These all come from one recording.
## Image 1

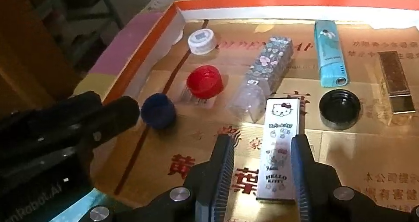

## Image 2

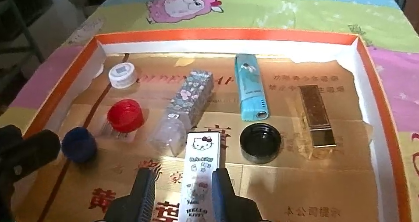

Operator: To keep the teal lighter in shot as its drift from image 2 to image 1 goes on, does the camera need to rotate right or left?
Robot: Right
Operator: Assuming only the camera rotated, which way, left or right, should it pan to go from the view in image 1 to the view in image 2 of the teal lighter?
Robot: Right
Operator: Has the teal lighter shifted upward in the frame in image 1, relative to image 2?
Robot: Yes
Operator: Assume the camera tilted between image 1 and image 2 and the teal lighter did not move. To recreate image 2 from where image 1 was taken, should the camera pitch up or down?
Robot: Up
